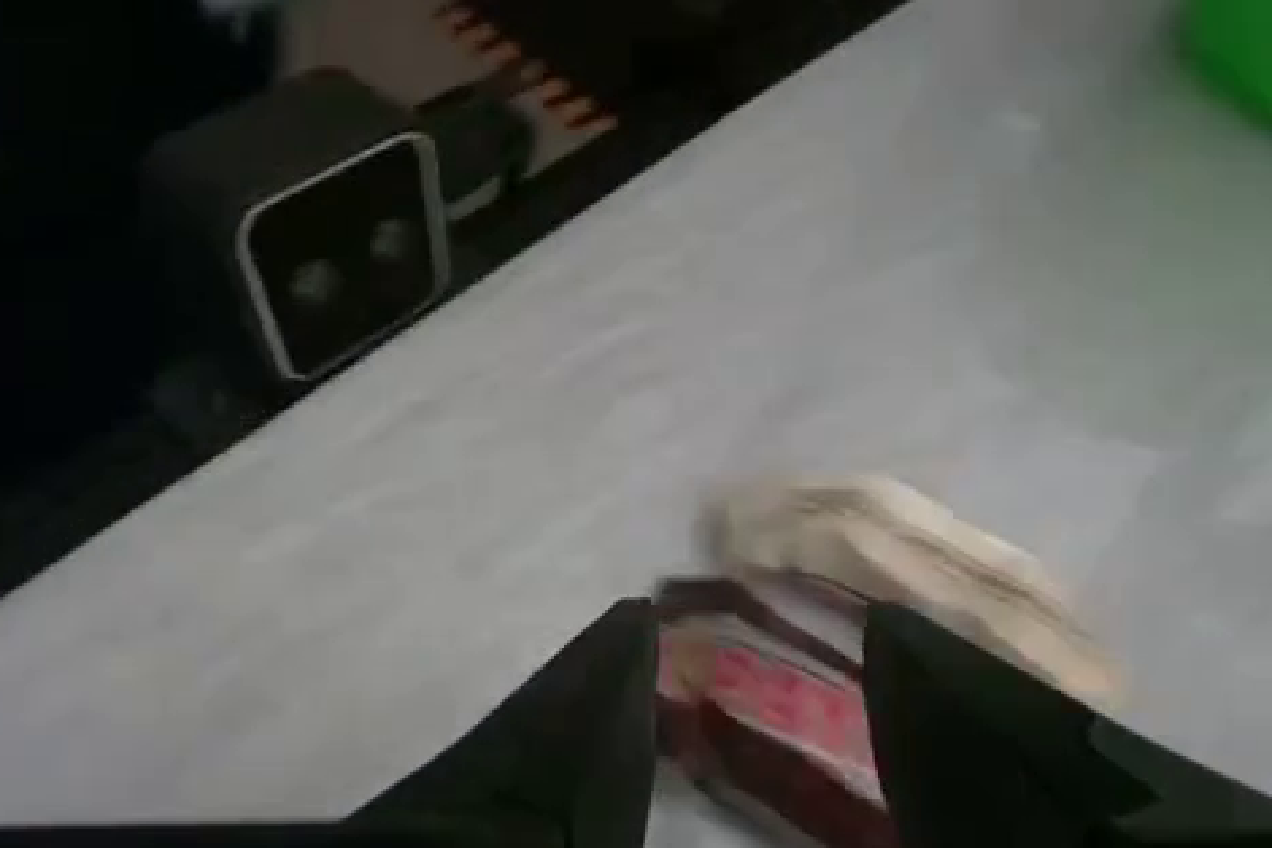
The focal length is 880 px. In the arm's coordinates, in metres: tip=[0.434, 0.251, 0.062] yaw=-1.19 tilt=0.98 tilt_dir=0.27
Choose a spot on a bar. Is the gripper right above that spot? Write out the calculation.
Bar: at (760, 727)
Where the gripper would land: (705, 742)
Offset right in the image ≈ 0.008 m
Offset up in the image ≈ 0.002 m
Image right, in the arm's axes = (cos(yaw), sin(yaw)) = (cos(-1.19), sin(-1.19)) = (0.372, -0.928)
Image up, in the arm's axes = (-sin(yaw), cos(yaw)) = (0.928, 0.372)
Move = offset right × image right + offset up × image up = 0.008 × (0.372, -0.928) + 0.002 × (0.928, 0.372) = (0.005, -0.007) m
New position = tip + move = (0.434, 0.251) + (0.005, -0.007) = (0.439, 0.244) m
Length of the move = √(0.005² + (-0.007)²) = 0.009 m
Lined up (within 0.02 m)? 0.009 < 0.02, so yes
